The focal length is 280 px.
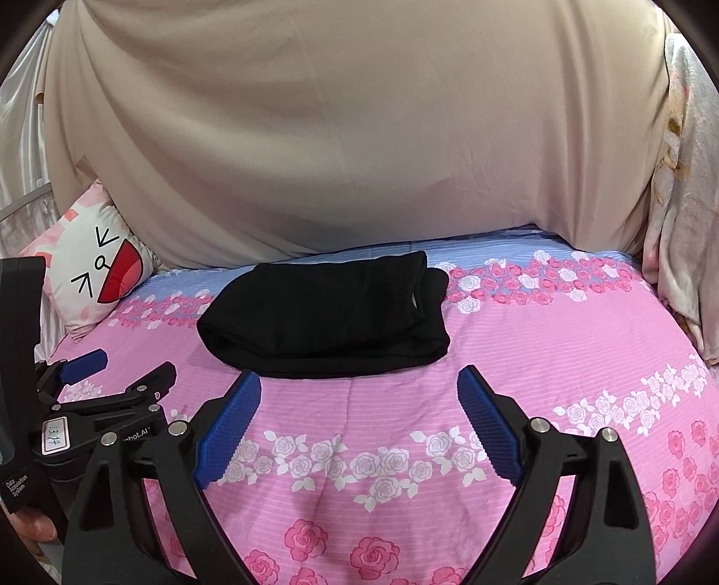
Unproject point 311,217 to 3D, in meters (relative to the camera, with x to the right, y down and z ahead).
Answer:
(-0.077, -0.124, 0.440)

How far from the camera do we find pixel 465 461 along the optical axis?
18.8cm

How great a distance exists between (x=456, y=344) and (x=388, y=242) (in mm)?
261

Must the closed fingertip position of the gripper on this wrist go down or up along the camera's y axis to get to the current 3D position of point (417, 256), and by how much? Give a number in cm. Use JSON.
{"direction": "up", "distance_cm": 8.6}

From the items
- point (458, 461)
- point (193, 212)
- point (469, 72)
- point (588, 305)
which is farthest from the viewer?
point (193, 212)

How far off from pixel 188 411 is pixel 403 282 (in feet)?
1.006

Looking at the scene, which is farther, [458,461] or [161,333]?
[161,333]

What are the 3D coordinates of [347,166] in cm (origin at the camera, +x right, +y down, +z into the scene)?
(-1.5, -17.9, 36.5)

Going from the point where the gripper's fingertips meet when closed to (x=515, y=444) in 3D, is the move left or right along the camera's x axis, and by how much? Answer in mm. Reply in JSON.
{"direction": "right", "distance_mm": 47}

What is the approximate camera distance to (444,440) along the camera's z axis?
0.690 ft

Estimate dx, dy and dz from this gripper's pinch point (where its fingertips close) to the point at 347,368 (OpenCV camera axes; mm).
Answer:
(-12, 45, 160)

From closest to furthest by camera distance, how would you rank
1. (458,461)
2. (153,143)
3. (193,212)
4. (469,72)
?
1. (458,461)
2. (469,72)
3. (153,143)
4. (193,212)

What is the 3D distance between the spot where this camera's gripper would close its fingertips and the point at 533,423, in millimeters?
82

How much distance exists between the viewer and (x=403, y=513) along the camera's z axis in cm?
16.0

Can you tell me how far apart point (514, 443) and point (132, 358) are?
54.8cm

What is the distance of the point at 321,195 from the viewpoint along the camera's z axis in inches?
15.87

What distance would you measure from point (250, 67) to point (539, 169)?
0.468 meters

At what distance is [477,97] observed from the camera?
0.932 ft

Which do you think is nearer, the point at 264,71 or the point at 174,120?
the point at 264,71

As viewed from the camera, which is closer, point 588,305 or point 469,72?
point 469,72

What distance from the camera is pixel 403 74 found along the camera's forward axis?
275mm

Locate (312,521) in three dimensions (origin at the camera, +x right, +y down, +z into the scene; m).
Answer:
(-0.035, 0.181, 0.161)

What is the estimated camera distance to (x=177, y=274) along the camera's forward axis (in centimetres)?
63.1

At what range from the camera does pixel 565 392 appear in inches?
8.38

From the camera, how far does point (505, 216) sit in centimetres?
42.5

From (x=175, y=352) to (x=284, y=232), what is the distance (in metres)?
0.287

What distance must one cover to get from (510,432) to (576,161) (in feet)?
1.556
